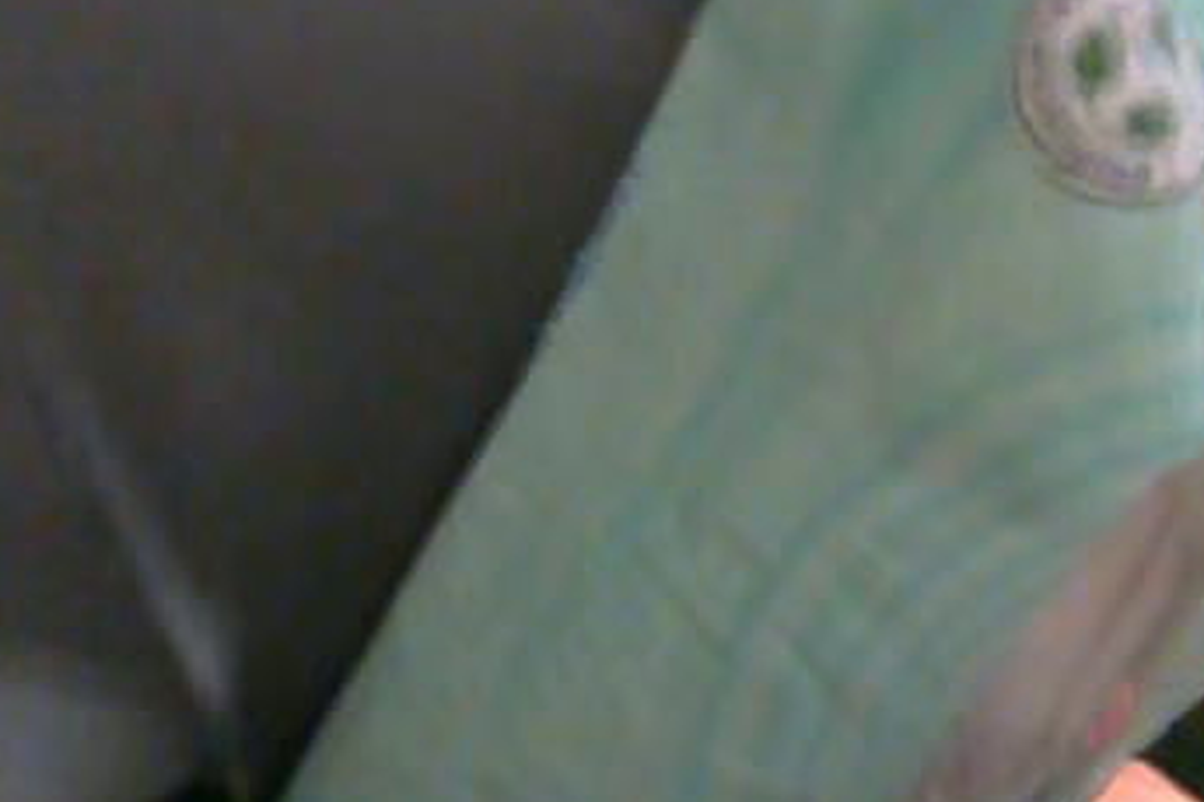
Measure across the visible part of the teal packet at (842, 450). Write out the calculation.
Real size: about 5.0 cm
Endpoints: (603, 235), (1158, 733)
Apparent size = sqrt((1158 - 603)^2 + (733 - 235)^2) = 746 px
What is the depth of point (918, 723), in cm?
6.9
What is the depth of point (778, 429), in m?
0.071
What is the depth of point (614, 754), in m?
0.073
